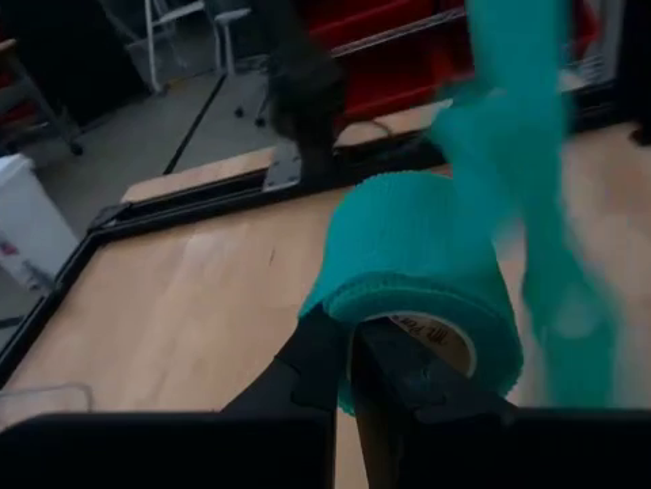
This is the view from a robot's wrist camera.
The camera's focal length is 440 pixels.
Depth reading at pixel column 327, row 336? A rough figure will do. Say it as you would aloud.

eighty-five millimetres

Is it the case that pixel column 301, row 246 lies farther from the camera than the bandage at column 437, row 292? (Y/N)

Y

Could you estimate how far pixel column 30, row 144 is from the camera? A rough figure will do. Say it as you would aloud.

four thousand two hundred fifty-six millimetres

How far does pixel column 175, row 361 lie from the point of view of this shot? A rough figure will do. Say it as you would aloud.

four hundred nineteen millimetres

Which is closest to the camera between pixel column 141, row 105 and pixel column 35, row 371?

pixel column 35, row 371

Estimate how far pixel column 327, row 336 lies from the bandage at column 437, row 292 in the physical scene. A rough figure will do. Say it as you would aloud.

twenty-five millimetres

